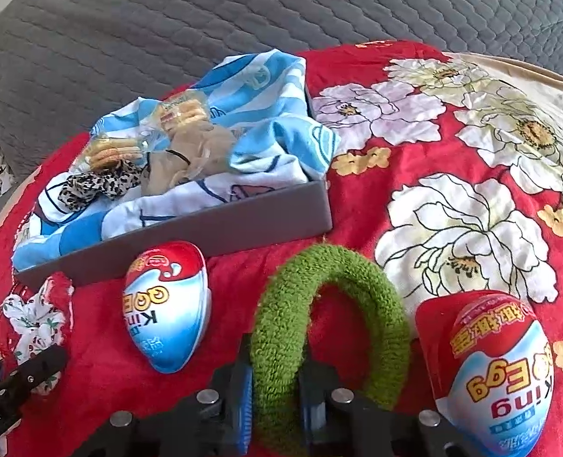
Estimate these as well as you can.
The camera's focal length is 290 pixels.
Along the depth axis, the tray located at <196, 231> lies beyond the green terry scrunchie located at <371, 297> by 4.2 centimeters.
The additional distance from the camera to point <117, 85>, beyond point <257, 358>, is 41.8 centimeters.
A string stretched from the tray located at <196, 231> to point <257, 358> would measure 8.9 centimeters.
Along the camera's viewing axis, point <461, 105> is 21.9 centimeters out.
Looking through the camera, point <92, 266> is about 17.7 centimeters away.
